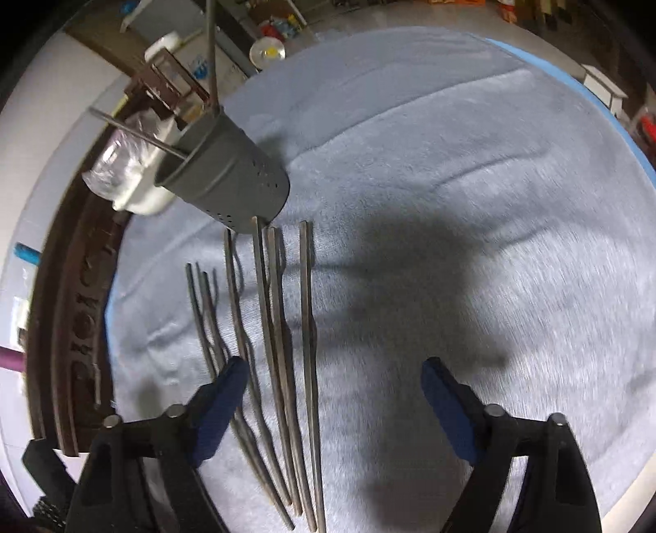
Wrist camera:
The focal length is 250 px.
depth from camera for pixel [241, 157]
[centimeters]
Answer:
14.6
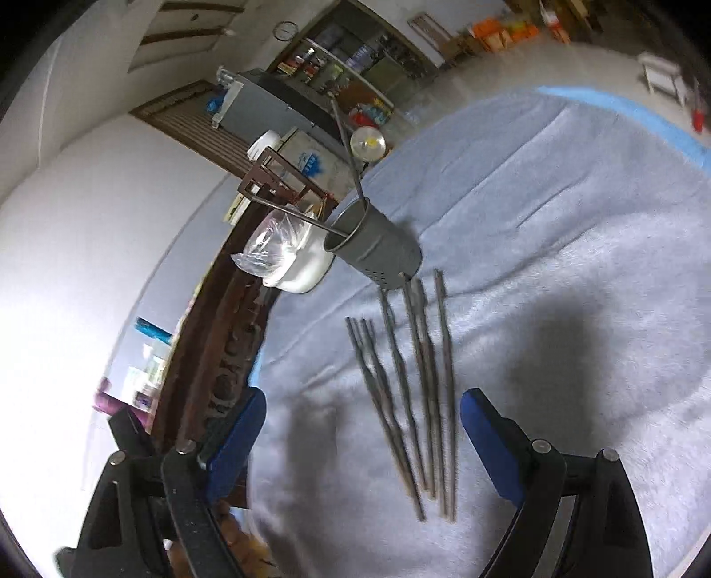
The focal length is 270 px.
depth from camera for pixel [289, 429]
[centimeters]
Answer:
37.3
